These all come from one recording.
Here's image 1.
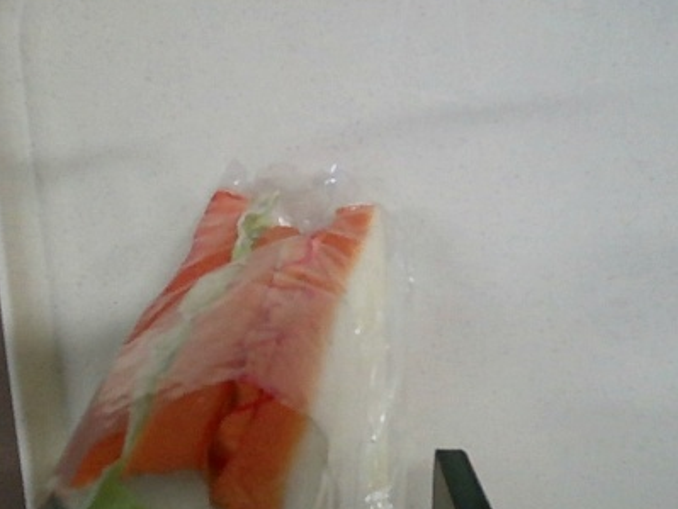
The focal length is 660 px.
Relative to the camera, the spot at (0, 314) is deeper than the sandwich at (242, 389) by 83 mm.
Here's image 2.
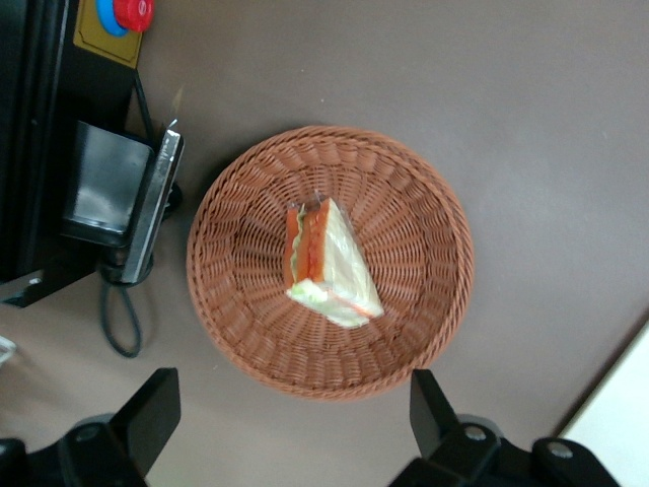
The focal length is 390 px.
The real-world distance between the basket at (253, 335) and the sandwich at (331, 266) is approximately 167 mm.
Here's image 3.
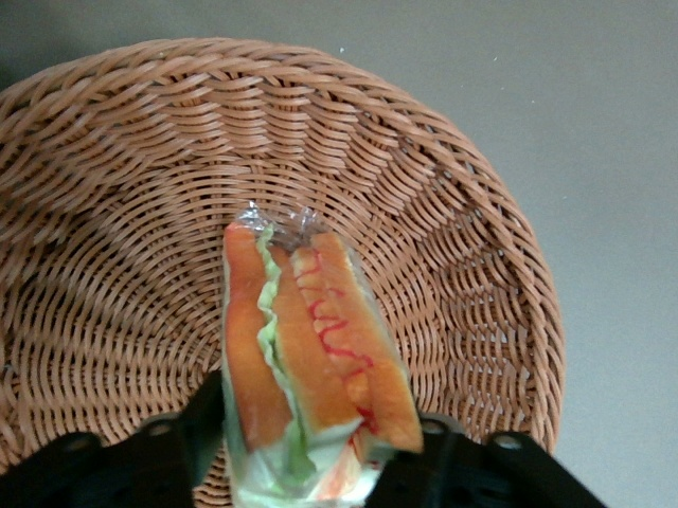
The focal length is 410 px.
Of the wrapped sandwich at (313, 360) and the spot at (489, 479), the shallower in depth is the spot at (489, 479).
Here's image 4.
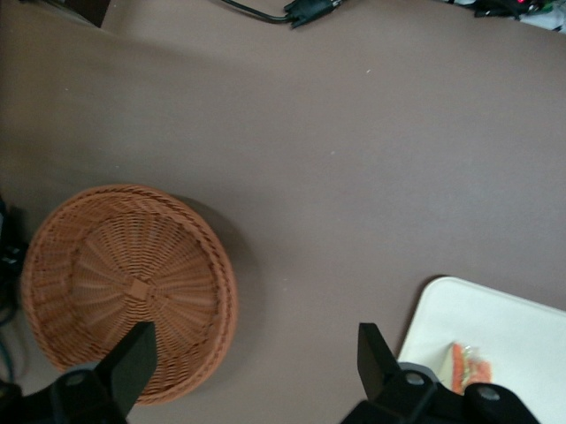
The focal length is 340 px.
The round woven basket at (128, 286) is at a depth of 477 mm.
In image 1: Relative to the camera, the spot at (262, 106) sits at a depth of 203 mm.
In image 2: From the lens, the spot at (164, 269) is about 461 mm away.
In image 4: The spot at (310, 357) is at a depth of 480 mm.
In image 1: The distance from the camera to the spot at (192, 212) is 203 mm.
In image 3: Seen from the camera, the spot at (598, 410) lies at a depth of 264 mm.
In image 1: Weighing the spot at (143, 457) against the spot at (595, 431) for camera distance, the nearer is the spot at (143, 457).
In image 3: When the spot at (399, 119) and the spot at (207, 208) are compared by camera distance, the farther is the spot at (207, 208).
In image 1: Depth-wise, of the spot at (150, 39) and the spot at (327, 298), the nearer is the spot at (327, 298).
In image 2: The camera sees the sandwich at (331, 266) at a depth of 336 mm.
